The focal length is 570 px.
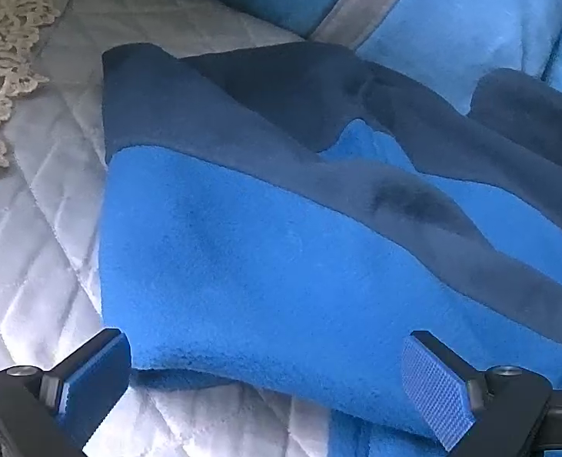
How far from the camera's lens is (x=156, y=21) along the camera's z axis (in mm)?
394

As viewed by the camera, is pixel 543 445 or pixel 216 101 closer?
pixel 543 445

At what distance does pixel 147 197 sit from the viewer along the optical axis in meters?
0.22

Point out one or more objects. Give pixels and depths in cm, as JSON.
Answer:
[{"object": "quilted pale grey cover", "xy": [4, 235], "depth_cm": 23.0}, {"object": "blue fleece garment", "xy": [273, 221], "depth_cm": 23.7}]

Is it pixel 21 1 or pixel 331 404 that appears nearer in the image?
pixel 331 404

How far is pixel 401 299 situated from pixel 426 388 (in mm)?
115

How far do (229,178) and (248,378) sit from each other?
9.1cm

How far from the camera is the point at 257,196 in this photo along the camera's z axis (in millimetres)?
242

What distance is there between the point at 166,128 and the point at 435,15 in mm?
281

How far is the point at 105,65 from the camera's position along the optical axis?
30.4 centimetres

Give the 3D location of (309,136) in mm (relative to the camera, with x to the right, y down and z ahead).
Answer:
(17, -56, 347)

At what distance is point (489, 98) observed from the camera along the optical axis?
0.45 metres

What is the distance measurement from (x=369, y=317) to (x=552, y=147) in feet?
1.03

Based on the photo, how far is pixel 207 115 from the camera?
270 mm

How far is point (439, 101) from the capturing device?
440 millimetres

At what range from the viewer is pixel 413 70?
464 mm

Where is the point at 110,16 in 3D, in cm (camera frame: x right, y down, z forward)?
(-12.1, -15.1, 37.6)
